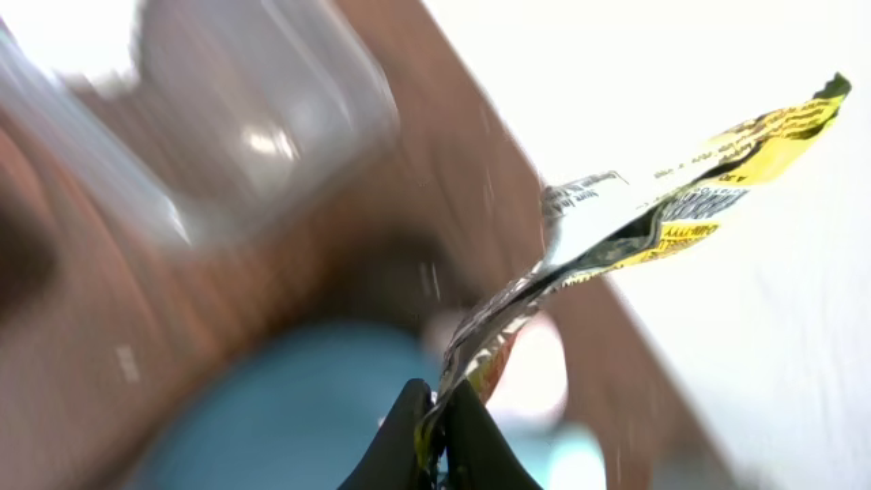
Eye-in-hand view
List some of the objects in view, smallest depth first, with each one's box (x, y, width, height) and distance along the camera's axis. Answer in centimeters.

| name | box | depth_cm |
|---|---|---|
| light blue object | [129, 323, 475, 167] | 25.9 |
| clear plastic container | [0, 0, 397, 248] | 28.1 |

